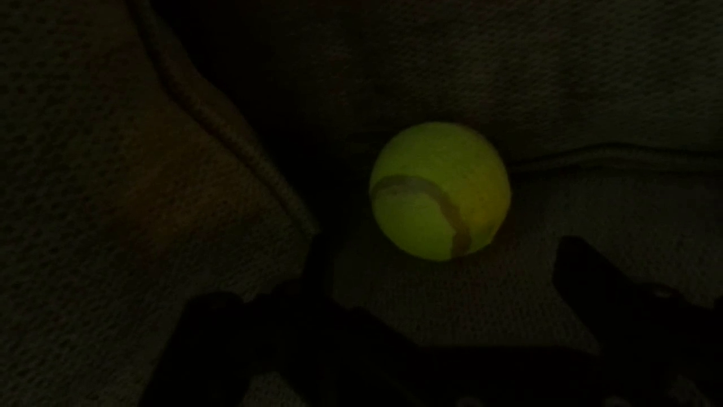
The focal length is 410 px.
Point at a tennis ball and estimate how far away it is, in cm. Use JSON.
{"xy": [440, 194], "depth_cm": 16.3}
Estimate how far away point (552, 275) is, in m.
0.174
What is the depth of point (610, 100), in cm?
16.0
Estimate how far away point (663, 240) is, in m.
0.167
